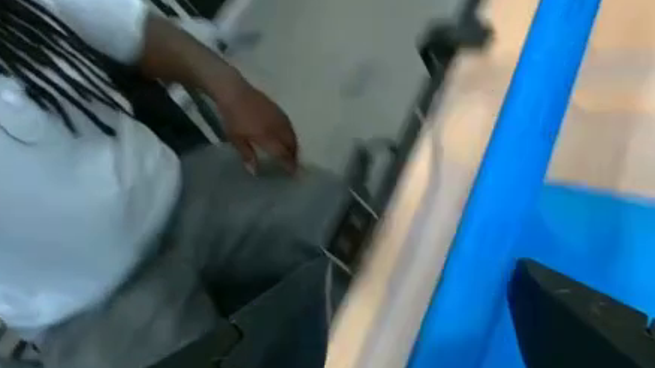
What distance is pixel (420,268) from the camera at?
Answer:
~30.2 centimeters.
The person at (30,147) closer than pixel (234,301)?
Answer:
Yep.
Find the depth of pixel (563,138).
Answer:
~29.7 centimeters.
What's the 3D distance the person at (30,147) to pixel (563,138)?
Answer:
~62.7 centimeters.
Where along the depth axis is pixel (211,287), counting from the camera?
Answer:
~78.3 centimeters.
